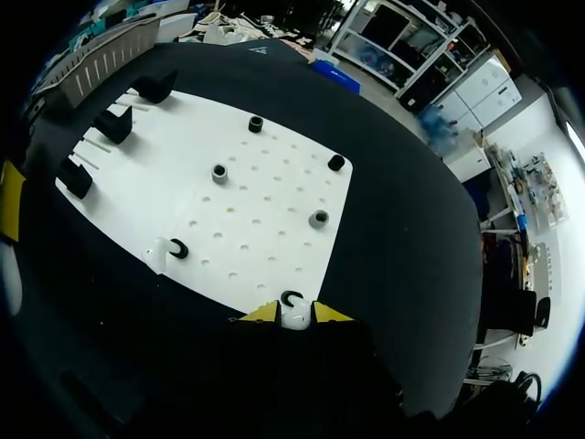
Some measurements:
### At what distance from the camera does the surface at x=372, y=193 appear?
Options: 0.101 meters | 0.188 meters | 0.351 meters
0.188 meters

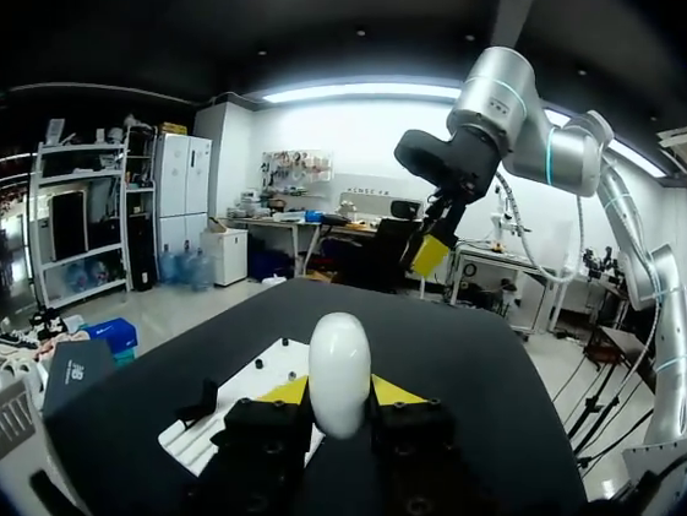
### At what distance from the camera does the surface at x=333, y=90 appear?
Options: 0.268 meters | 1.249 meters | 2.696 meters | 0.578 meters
2.696 meters

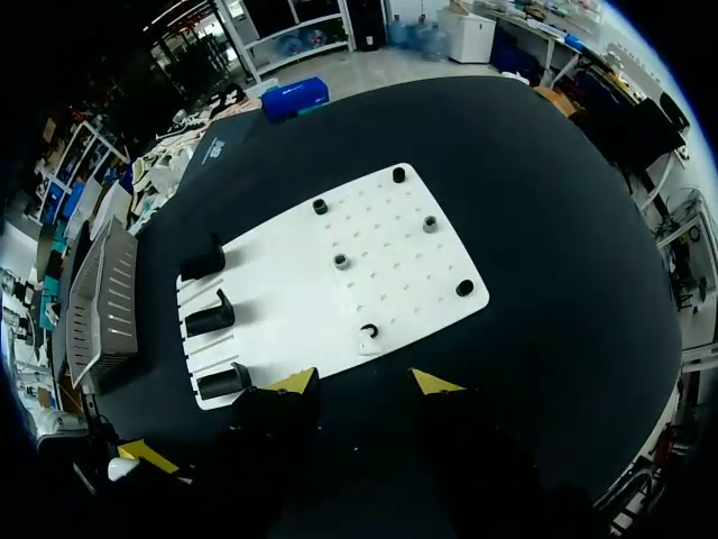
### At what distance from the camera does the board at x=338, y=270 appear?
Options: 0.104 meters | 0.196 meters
0.196 meters

